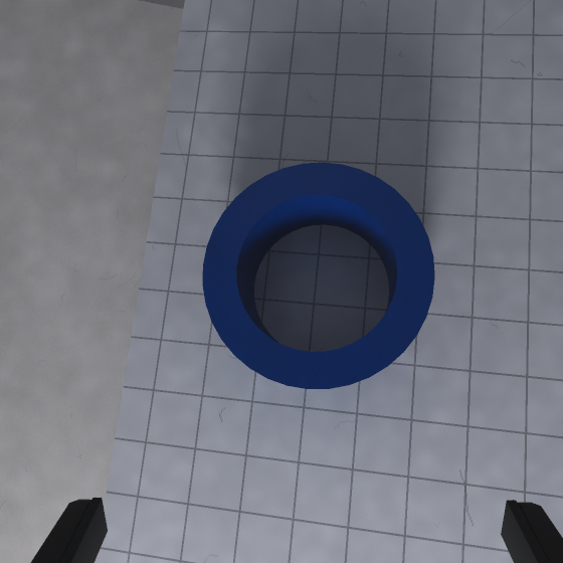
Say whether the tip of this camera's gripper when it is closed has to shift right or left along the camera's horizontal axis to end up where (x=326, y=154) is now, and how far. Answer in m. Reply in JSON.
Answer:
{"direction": "right", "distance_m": 0.022}

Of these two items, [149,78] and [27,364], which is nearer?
[27,364]

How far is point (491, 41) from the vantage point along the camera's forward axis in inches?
12.10

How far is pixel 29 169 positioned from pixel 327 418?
0.242m

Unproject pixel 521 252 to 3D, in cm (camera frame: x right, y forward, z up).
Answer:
(13.1, 28.1, 1.6)

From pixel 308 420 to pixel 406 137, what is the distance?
0.172 meters

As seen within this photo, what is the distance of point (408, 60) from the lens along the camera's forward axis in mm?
312

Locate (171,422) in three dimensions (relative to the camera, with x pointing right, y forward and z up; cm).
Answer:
(-6.1, 28.7, -7.8)

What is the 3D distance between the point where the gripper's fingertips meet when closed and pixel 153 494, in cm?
20.0

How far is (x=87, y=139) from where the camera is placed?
0.330m

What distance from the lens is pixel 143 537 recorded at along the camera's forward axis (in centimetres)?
27.7

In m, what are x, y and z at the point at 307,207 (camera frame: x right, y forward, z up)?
(0.013, 0.269, 0.038)

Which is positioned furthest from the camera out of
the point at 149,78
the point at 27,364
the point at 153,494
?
the point at 149,78

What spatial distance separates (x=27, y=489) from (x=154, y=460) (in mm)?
76

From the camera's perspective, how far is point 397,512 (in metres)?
0.263

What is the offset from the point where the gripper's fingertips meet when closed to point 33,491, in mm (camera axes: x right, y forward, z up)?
(-143, 183, -69)

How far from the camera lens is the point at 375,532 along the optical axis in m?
0.263

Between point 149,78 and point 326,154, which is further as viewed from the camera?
point 149,78

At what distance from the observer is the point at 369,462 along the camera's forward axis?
27.0cm

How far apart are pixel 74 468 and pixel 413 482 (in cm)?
18.5

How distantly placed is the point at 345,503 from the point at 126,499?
0.119 m

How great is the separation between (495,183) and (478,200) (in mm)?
14

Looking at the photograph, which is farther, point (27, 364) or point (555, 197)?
point (27, 364)

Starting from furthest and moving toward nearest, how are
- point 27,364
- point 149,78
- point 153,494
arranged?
1. point 149,78
2. point 27,364
3. point 153,494

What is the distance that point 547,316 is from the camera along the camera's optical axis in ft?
0.896

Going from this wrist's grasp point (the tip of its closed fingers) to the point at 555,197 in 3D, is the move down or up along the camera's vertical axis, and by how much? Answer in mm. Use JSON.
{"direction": "up", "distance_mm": 95}

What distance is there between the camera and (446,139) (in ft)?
0.981
